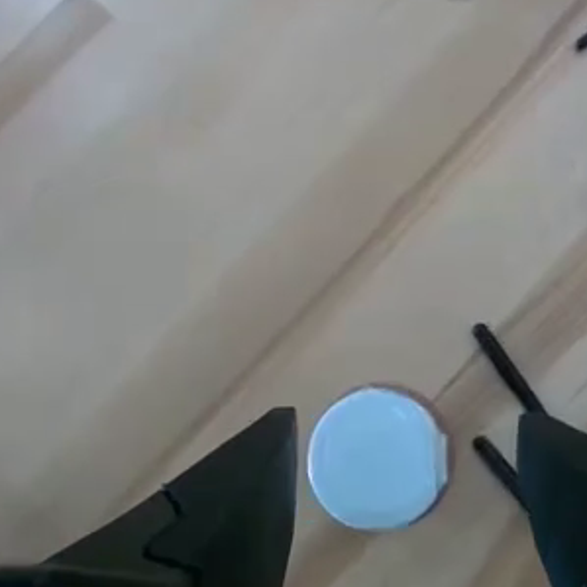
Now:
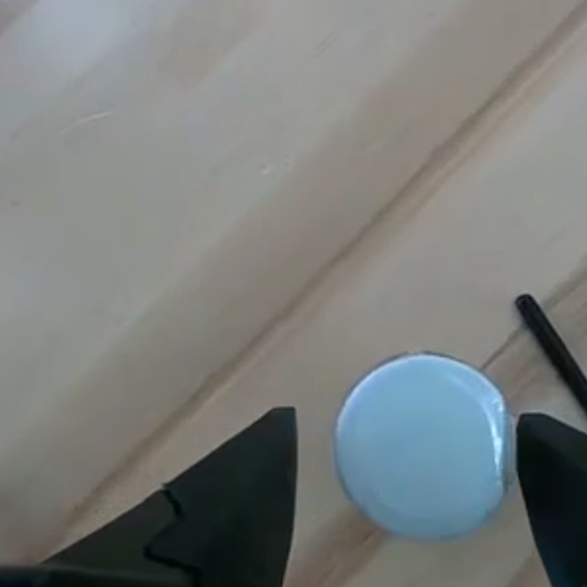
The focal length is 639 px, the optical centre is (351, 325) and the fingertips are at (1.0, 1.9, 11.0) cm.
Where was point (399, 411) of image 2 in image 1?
[357, 439]
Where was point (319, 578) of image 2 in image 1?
[310, 577]
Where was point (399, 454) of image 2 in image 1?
[358, 466]
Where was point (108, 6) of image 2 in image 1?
[115, 80]
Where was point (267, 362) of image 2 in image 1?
[260, 388]
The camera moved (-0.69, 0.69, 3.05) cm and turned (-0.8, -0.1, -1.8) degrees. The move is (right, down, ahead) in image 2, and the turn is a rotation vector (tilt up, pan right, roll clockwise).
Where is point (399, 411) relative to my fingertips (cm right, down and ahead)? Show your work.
Same point in image 1: (357, 439)
Lens distortion: small
Corrected for the turn = (357, 439) rotated by (0.8, 0.1, 1.8) degrees = (355, 430)
Parallax in x = 355 − 399 = -44 px
Pixels from centre = 355 − 351 = 4 px
Depth = (focal length × move right − pixels from centre × move ahead) ÷ parallax = (639 × (-0.69) − 4 × 3.05) ÷ (-44) = (-440.91 − 12.2) ÷ (-44) = -453.11 ÷ (-44) = 10.3 cm
Right of the camera = (x − centre x) × depth ÷ focal length = (399 − 351) × 10.3 ÷ 639 = 0.8 cm
Down from the camera = (y − centre y) × depth ÷ focal length = (411 − 325) × 10.3 ÷ 639 = 1.4 cm
Offset = (right, down, depth) − fingertips = (0.8, 1.4, 10.3) − (1.0, 1.9, 11.0) = (-0.2, -0.5, -0.7) cm
Between the fingers? yes
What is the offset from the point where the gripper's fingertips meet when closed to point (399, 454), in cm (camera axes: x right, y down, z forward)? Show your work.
Same point in image 1: (358, 466)
Lens distortion: small
Corrected for the turn = (358, 466) rotated by (0.8, 0.1, 1.8) degrees = (355, 457)
Parallax in x = 355 − 399 = -44 px
Pixels from centre = 355 − 351 = 4 px
Depth = (focal length × move right − pixels from centre × move ahead) ÷ parallax = (639 × (-0.69) − 4 × 3.05) ÷ (-44) = (-440.91 − 12.2) ÷ (-44) = -453.11 ÷ (-44) = 10.3 cm
Right of the camera = (x − centre x) × depth ÷ focal length = (399 − 351) × 10.3 ÷ 639 = 0.8 cm
Down from the camera = (y − centre y) × depth ÷ focal length = (454 − 325) × 10.3 ÷ 639 = 2.1 cm
Offset = (right, down, depth) − fingertips = (0.8, 2.1, 10.3) − (1.0, 1.9, 11.0) = (-0.2, 0.2, -0.7) cm
Between the fingers? yes
